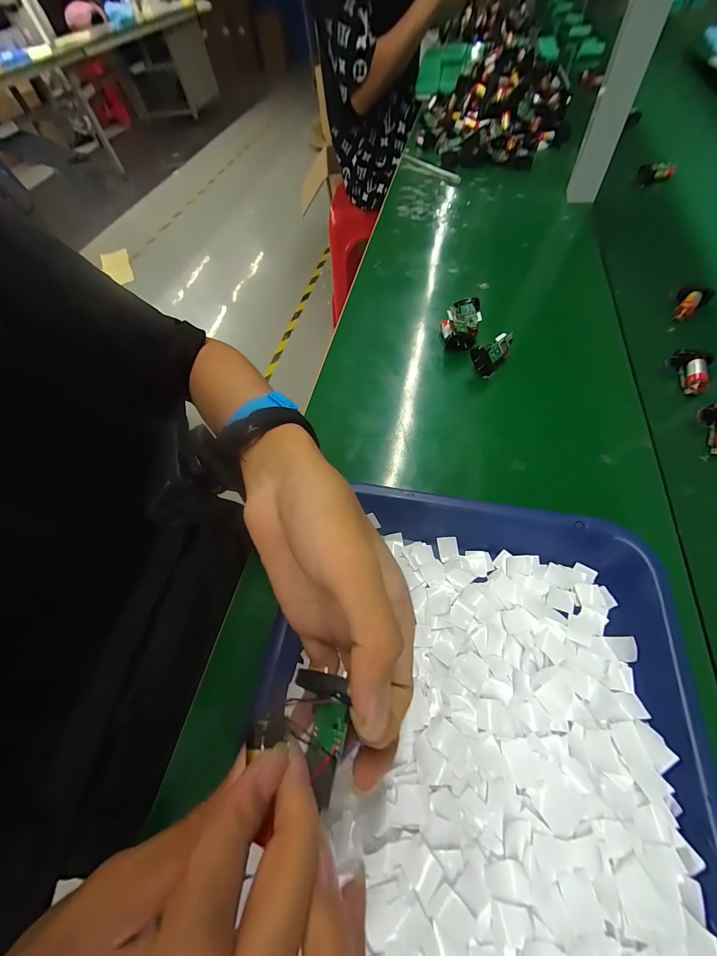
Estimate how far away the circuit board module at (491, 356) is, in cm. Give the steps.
Edge pixels: (470, 359), (513, 338)
Actual size ≈ 5.1 cm
Size in pixels = √((513 − 470)² + (359 − 338)²) = 48 px
Focal length ≈ 330 px
Depth = focal length × actual size / size in pixels = 330 × 5.1 / 48 = 35.1 cm
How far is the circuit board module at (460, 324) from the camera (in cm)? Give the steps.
Edge pixels: (460, 300), (460, 351)
Actual size ≈ 6.2 cm
Size in pixels = 351 − 300 = 51 px
Depth = focal length × actual size / size in pixels = 330 × 6.2 / 51 = 40.1 cm
